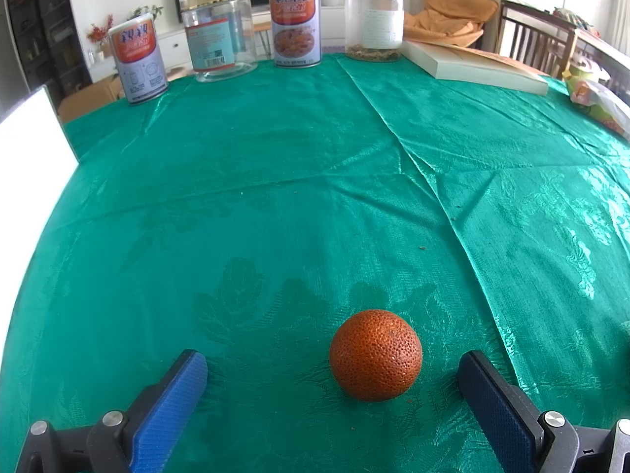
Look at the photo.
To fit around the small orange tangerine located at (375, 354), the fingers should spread 1.2 inches.
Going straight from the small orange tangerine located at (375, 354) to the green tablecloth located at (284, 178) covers 5.1 inches.
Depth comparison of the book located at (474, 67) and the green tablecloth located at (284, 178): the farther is the book.
